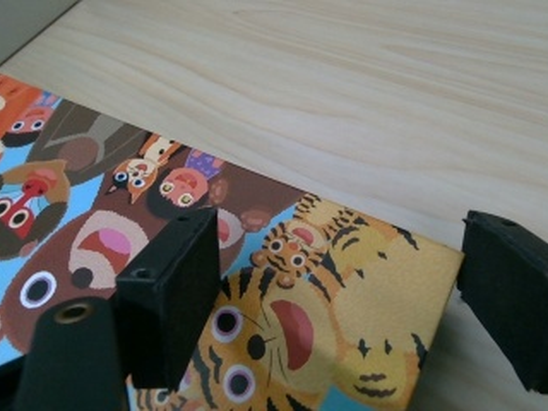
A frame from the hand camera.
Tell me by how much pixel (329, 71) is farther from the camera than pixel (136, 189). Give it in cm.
roughly 7 cm
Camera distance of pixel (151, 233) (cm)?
roughly 10 cm
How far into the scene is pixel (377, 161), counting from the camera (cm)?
roughly 15 cm
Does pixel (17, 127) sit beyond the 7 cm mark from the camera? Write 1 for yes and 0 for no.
1
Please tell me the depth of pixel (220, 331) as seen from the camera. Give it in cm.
roughly 8 cm
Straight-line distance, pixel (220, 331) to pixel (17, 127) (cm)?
roughly 13 cm
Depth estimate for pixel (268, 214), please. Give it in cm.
roughly 10 cm
